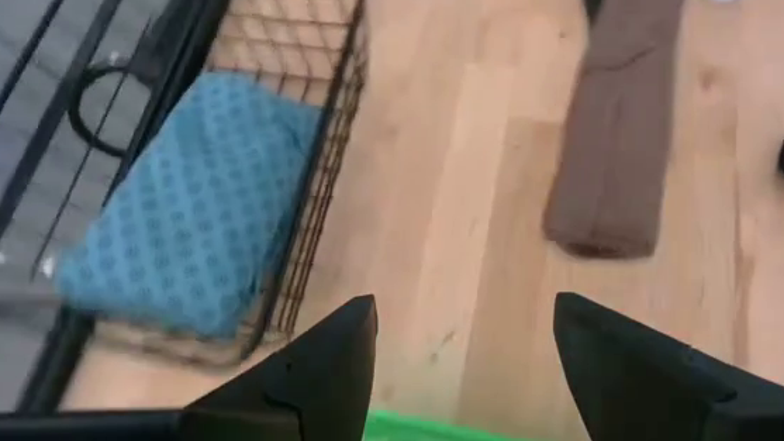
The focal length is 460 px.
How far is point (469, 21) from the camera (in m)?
0.43
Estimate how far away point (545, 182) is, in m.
0.38
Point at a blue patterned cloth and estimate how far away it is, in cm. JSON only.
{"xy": [169, 264], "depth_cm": 29.2}
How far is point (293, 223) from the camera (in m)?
0.35
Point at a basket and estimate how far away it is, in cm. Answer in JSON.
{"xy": [269, 24], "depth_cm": 45.4}
